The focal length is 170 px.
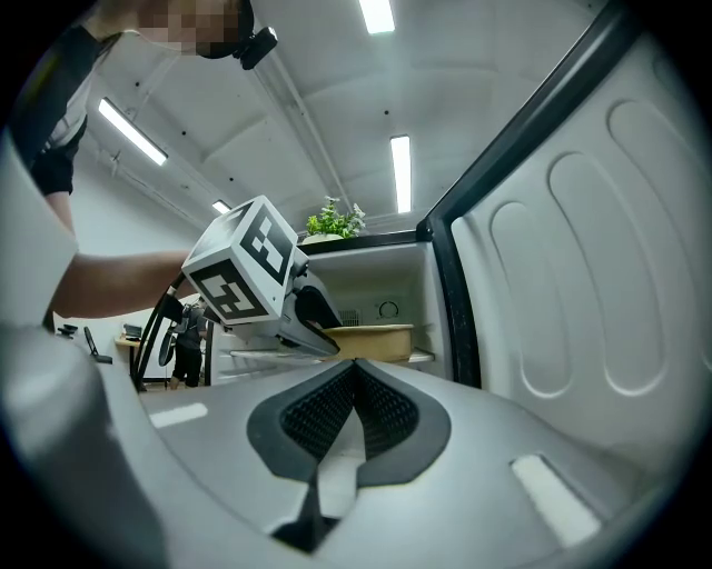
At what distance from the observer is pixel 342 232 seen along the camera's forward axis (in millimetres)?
384

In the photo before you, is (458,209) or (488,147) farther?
(458,209)

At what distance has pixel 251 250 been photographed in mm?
107

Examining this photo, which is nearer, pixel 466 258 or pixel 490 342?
pixel 490 342

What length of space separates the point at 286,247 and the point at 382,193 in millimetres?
3301

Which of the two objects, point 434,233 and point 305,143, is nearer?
point 434,233

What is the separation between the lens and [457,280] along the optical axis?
14.7 centimetres

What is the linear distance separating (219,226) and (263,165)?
293.4 centimetres

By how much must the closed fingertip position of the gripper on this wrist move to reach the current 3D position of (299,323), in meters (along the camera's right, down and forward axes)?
(-0.057, -0.004, 0.071)

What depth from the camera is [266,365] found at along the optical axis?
33.7 cm

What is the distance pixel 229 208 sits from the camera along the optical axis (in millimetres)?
2075

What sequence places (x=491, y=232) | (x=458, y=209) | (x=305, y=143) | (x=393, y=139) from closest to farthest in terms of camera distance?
(x=491, y=232)
(x=458, y=209)
(x=393, y=139)
(x=305, y=143)

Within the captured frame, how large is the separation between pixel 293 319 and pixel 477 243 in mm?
197

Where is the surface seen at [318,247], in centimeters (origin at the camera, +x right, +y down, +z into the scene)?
(-6.1, -5.2, 25.9)

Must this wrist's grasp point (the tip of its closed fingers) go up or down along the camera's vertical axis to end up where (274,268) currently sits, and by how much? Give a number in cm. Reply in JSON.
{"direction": "up", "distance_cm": 6.3}

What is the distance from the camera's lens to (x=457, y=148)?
200.6 cm

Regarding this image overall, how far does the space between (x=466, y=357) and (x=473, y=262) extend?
0.278ft

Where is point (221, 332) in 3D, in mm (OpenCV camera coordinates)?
(-249, 97, 253)

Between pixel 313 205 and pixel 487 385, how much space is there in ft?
11.162

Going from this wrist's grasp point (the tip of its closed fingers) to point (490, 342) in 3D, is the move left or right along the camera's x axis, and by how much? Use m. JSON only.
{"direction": "right", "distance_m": 0.111}

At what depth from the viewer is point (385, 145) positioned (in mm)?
2072

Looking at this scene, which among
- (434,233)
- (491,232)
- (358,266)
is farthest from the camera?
(358,266)

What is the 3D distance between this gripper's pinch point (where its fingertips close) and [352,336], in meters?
0.119

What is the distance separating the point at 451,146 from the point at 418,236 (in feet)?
9.855

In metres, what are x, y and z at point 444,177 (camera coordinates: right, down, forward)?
(1.578, -1.869, 2.568)

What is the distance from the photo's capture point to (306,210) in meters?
3.107

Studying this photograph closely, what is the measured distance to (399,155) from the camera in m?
1.499
